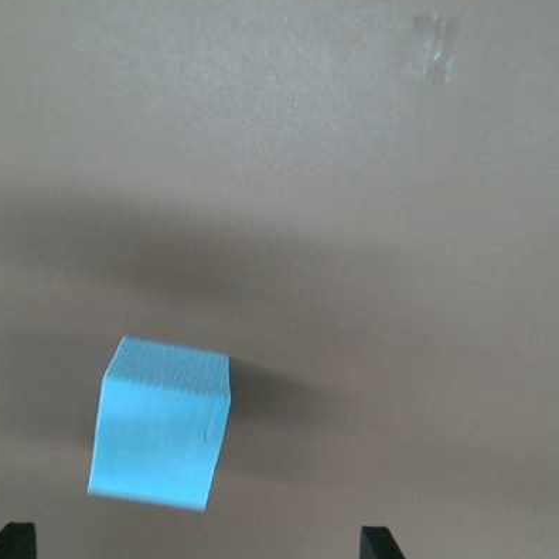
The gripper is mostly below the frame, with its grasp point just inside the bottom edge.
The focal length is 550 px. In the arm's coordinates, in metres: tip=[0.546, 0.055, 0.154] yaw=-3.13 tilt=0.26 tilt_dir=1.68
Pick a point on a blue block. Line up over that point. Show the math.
Blue block: pixel (166, 392)
Spot straight below the gripper: (206, 393)
Gap right in the image ≈ -0.018 m
Gap up in the image ≈ 0.003 m
Image right, in the arm's axes = (cos(yaw), sin(yaw)) = (cos(-3.13), sin(-3.13)) = (-1.000, -0.012)
Image up, in the arm's axes = (-sin(yaw), cos(yaw)) = (0.012, -1.000)
Move = gap right × image right + gap up × image up = -0.018 × (-1.000, -0.012) + 0.003 × (0.012, -1.000) = (0.018, -0.003) m
New position = tip + move = (0.546, 0.055) + (0.018, -0.003) = (0.564, 0.052) m
Distance to move = √(0.018² + (-0.003)²) = 0.018 m
Lined up already (within 0.02 m)? 0.018 < 0.02, so yes
